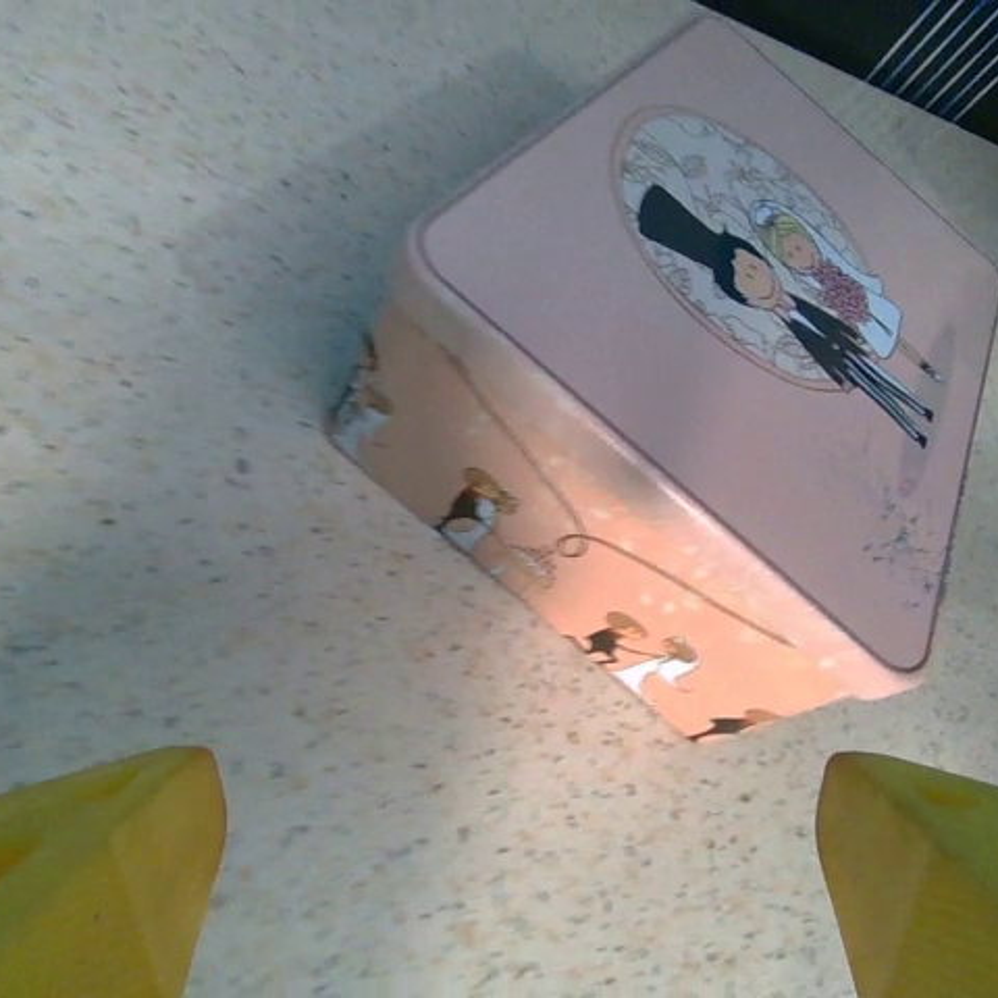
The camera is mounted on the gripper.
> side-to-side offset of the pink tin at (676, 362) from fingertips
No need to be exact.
right 0.04 m
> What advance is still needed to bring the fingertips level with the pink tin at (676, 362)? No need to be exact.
0.15 m
